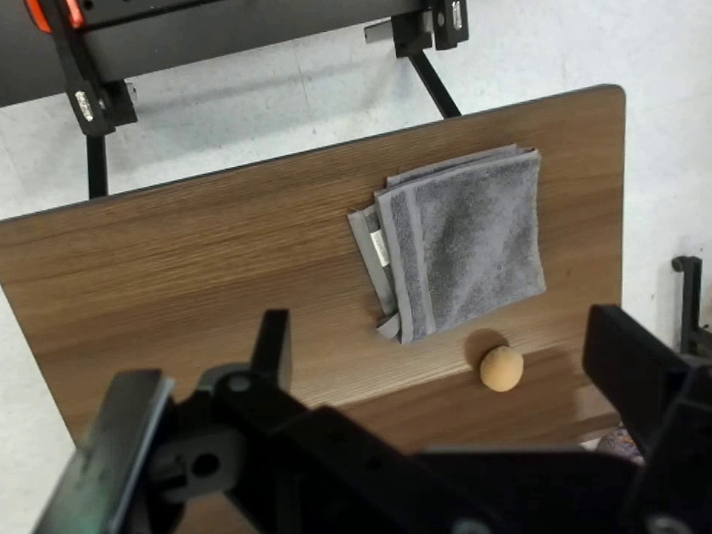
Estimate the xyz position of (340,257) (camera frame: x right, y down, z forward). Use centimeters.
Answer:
(-1.6, -0.9, 54.9)

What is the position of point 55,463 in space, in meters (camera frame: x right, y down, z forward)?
(-0.771, 0.505, 1.389)

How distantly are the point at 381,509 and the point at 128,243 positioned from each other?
1.563 feet

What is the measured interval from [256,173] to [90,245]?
16.4cm

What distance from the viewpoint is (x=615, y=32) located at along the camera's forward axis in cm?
121.2

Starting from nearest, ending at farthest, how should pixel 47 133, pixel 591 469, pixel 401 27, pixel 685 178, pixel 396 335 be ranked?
pixel 591 469, pixel 401 27, pixel 396 335, pixel 47 133, pixel 685 178

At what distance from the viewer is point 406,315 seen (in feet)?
1.773

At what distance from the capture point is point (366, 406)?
24.34 inches

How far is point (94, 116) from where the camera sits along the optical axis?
37.8 centimetres

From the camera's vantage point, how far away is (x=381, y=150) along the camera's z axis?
0.522 m

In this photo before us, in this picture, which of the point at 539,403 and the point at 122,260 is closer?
the point at 122,260

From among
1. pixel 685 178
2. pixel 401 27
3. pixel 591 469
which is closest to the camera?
pixel 591 469

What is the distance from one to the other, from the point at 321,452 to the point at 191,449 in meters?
0.033

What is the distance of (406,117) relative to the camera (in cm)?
125.1

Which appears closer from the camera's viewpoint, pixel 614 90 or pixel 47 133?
pixel 614 90

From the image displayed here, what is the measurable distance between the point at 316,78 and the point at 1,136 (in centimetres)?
65.9

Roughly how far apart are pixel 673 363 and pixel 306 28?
0.368 m

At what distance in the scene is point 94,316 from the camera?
1.690ft

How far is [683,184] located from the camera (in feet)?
4.606

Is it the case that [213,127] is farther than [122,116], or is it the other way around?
[213,127]

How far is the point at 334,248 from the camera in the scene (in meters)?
0.545

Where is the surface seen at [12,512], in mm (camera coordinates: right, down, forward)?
(-898, 644, 1413)
